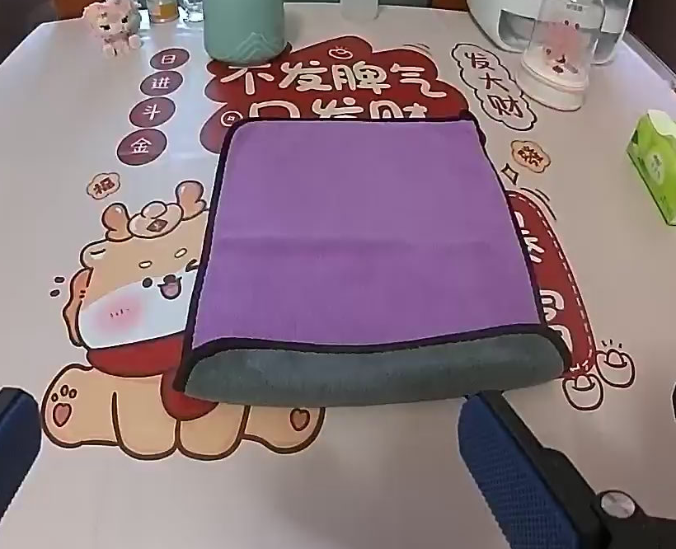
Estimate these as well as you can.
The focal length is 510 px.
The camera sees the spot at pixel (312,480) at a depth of 32.0 cm.
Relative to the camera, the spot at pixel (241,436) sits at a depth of 33.4 cm.
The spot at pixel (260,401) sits 34.1 cm from the camera.
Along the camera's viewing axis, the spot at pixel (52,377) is 34.1 cm out.
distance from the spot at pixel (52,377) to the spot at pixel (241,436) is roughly 15.6 cm
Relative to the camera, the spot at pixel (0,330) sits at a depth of 35.9 cm.
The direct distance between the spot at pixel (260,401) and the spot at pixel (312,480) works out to 6.6 cm.
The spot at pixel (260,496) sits 31.0 cm from the camera.
